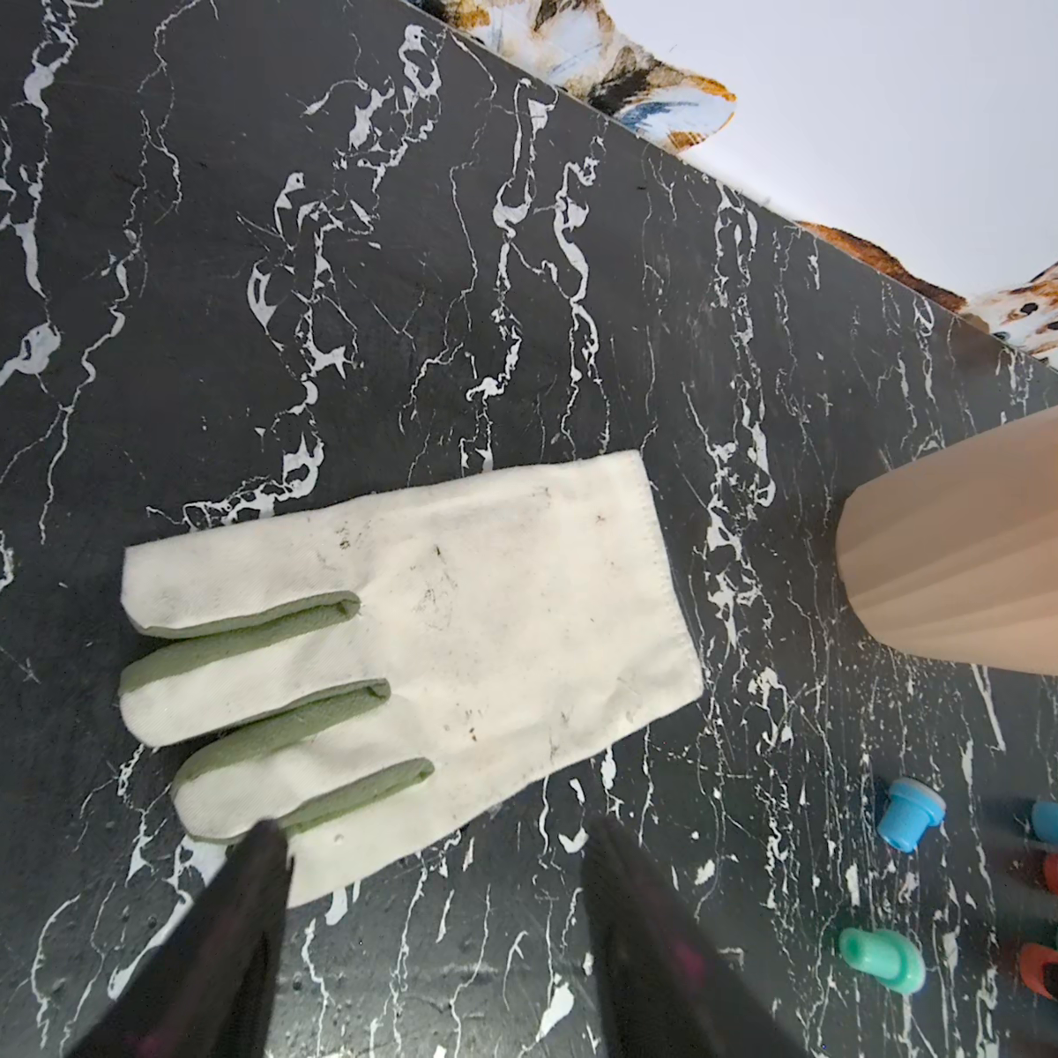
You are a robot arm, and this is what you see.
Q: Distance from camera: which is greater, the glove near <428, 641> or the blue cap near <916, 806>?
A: The blue cap
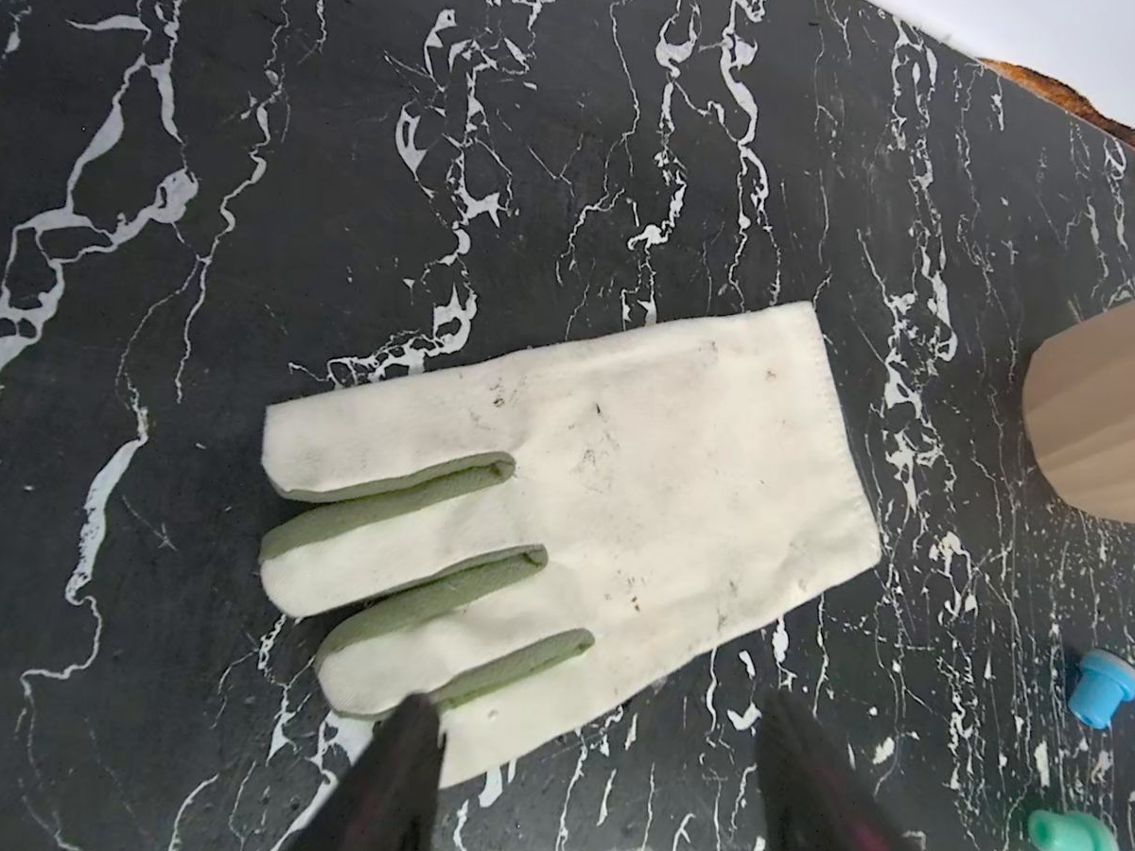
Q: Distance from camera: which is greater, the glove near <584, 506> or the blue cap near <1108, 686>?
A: The blue cap
